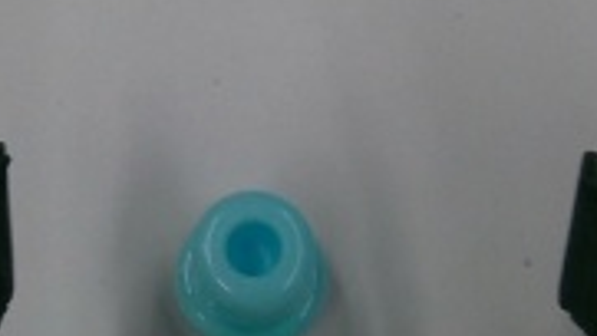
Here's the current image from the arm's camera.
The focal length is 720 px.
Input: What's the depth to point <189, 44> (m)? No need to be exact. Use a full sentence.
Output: The estimated depth of point <189, 44> from the camera is 0.15 m.
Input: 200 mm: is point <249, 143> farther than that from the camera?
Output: no
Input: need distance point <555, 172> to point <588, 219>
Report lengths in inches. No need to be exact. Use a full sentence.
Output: The real-world distance between point <555, 172> and point <588, 219> is approximately 2 in.
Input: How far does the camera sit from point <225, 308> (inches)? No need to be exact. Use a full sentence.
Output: The camera is separated from point <225, 308> by 4 in.
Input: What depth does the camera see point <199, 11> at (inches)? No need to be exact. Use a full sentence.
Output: The depth of point <199, 11> is 6 in.
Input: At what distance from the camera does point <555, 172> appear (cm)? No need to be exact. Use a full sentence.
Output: Measured from the camera, point <555, 172> is 15 cm away.
